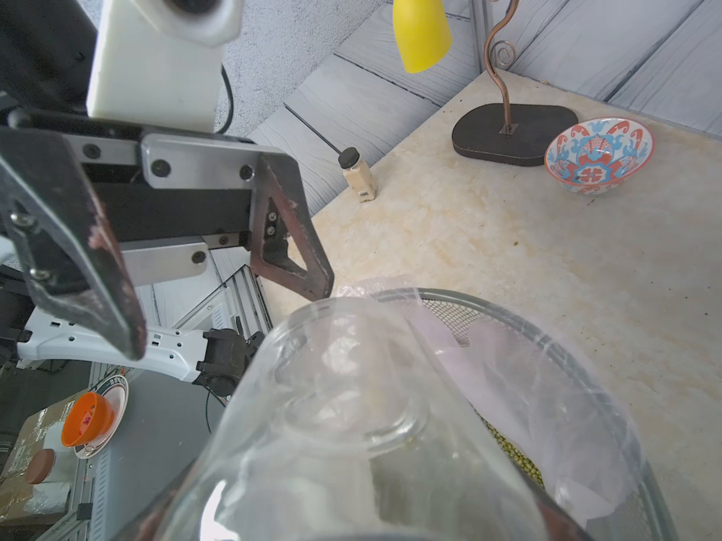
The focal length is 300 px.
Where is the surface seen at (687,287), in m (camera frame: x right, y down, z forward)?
(0.379, 0.019, 0.363)

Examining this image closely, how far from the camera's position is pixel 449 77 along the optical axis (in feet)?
2.309

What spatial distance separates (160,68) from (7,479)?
1.534m

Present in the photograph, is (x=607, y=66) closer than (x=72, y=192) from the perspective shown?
No

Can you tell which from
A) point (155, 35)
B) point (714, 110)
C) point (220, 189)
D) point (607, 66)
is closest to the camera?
point (155, 35)

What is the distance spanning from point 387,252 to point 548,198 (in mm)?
273

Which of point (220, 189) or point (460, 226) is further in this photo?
point (460, 226)

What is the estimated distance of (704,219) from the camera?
389 mm

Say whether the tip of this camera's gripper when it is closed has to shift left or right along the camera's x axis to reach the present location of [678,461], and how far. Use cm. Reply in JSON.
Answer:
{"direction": "right", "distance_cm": 31.4}

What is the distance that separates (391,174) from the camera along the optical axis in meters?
0.686

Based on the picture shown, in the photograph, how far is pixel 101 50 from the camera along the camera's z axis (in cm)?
11.1

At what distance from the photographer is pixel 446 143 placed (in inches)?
25.76

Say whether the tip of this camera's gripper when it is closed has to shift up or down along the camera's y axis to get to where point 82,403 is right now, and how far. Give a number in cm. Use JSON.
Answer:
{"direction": "down", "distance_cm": 22.6}

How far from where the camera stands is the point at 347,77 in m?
0.613

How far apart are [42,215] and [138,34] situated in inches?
2.81

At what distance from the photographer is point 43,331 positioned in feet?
0.985

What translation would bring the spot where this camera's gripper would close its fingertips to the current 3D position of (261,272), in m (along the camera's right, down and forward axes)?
(-0.059, -0.054, 0.092)

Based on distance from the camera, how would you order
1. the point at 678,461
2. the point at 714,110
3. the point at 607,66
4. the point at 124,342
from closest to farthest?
the point at 124,342
the point at 678,461
the point at 714,110
the point at 607,66

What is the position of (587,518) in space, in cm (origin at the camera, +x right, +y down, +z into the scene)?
(11.2, 11.5, 14.7)

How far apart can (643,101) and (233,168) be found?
2.113 feet

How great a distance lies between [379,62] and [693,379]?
65.2cm

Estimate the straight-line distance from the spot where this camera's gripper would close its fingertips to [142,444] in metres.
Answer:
0.730

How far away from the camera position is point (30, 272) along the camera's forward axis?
106mm

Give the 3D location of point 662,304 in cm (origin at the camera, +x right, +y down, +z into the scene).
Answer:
(35.3, 3.7, 36.4)

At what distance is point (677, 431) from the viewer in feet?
1.007

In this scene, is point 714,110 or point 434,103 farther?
point 434,103

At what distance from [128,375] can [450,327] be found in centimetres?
84.2
